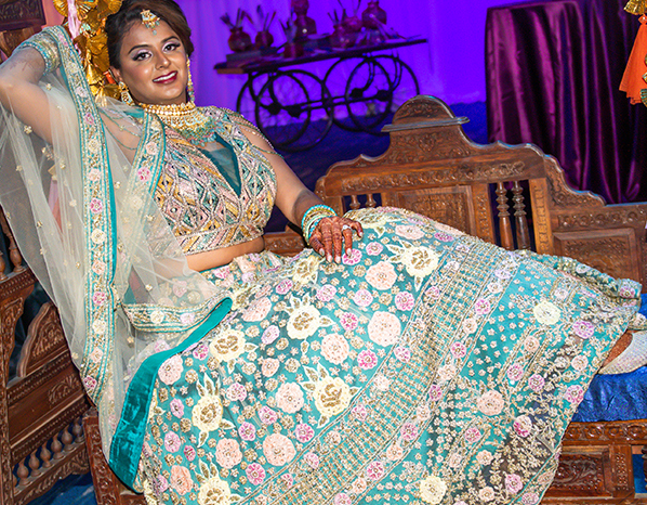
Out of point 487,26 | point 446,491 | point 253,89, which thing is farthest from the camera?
point 253,89

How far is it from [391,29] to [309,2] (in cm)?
78

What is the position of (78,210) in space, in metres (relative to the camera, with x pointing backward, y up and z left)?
(-2.21, 0.11, 0.62)

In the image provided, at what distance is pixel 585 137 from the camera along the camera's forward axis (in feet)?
13.3

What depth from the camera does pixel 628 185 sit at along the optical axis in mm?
4069

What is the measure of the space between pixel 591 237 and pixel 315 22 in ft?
17.6

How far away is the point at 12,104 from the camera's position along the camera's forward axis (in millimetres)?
2197

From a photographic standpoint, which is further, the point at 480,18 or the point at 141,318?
the point at 480,18

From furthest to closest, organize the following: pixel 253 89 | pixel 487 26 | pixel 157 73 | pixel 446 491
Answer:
pixel 253 89
pixel 487 26
pixel 157 73
pixel 446 491

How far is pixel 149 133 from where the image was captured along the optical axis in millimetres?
2361

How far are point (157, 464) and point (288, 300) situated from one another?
0.53 meters

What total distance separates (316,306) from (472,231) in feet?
3.27

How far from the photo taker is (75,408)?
9.22 feet

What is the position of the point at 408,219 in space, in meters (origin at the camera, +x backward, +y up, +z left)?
(-2.29, 0.09, -0.23)

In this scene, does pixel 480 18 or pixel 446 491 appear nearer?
pixel 446 491

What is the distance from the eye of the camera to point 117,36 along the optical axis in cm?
249

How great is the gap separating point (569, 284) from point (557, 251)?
2.32ft

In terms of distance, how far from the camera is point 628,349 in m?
2.16

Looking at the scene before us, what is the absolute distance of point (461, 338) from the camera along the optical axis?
206 cm

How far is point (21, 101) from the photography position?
2190 millimetres

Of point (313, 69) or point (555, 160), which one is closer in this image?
point (555, 160)

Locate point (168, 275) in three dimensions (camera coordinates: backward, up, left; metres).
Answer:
(-2.30, -0.06, 0.41)

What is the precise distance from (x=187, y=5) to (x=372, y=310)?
6323mm
